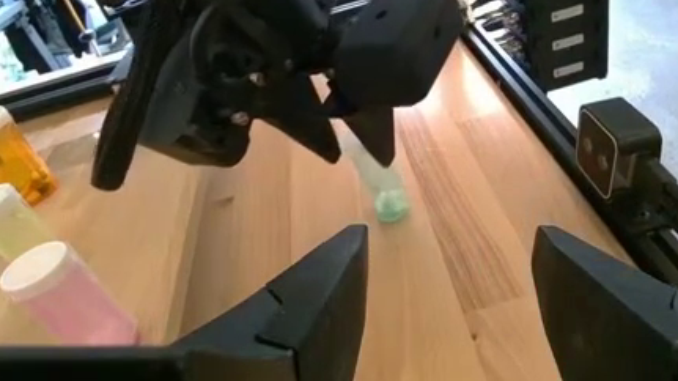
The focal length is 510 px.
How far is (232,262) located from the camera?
1.177 feet

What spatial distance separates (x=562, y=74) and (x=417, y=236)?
49.0 cm

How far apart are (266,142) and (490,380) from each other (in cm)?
30.6

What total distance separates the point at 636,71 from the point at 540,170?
1.866 m

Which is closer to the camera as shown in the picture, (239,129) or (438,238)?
(239,129)

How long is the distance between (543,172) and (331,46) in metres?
0.178

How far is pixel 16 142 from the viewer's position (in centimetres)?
39.8

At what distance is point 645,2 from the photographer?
7.429ft

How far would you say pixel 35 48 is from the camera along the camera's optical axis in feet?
6.914

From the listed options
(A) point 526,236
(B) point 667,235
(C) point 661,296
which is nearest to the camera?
(C) point 661,296

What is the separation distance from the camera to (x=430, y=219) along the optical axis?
0.331m

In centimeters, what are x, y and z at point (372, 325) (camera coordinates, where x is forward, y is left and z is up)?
(28.1, -1.9, -7.3)

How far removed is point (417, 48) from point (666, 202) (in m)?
0.152

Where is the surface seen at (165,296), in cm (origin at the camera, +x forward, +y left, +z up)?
(28.5, 9.0, -5.6)

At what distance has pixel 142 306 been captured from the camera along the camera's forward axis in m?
0.285

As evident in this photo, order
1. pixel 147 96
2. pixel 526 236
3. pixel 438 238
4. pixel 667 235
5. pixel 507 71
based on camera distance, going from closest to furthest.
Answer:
pixel 147 96, pixel 667 235, pixel 526 236, pixel 438 238, pixel 507 71

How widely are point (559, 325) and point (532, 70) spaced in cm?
66.8

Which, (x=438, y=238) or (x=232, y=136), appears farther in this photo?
(x=438, y=238)

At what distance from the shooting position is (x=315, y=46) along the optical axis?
0.818ft

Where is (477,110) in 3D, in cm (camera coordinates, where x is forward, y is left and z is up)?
(41.5, -11.6, 6.7)

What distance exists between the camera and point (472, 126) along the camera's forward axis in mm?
399

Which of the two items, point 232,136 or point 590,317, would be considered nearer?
point 590,317

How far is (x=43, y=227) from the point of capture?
1.074 feet
